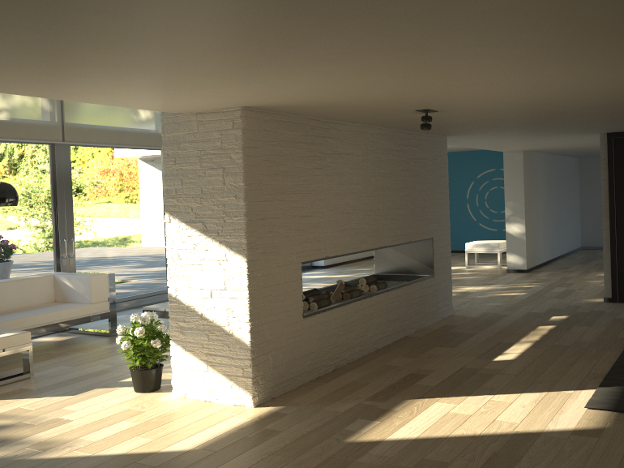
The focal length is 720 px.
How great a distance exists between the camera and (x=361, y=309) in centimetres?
601

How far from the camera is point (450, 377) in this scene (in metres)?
5.25

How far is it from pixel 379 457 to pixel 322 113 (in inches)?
99.1

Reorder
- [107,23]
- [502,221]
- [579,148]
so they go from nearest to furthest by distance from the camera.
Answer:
[107,23]
[579,148]
[502,221]

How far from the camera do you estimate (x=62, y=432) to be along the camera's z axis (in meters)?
4.39

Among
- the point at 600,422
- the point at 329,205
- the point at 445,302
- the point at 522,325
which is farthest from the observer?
the point at 445,302

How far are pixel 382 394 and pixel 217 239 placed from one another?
1.53 meters

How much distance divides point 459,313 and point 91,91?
5265 mm

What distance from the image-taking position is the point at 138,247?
9.48 meters

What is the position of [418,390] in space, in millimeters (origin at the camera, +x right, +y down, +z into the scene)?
(732, 1072, 4950)

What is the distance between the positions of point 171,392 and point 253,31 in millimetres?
3332

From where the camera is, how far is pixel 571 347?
6.04 metres

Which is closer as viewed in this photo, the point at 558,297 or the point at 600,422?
the point at 600,422

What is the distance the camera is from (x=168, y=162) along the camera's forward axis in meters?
4.95

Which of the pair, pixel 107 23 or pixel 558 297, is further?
pixel 558 297

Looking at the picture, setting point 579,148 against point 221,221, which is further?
point 579,148

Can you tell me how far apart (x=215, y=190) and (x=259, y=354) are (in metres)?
1.12

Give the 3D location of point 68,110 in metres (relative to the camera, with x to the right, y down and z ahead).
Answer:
(-2.84, -1.44, 8.43)

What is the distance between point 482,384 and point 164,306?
3.49 metres

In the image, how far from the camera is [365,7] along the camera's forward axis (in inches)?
89.2

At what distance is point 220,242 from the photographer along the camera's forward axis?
15.7ft

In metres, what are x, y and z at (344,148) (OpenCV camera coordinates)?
(0.27, -0.69, 5.79)

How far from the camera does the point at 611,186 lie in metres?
8.12
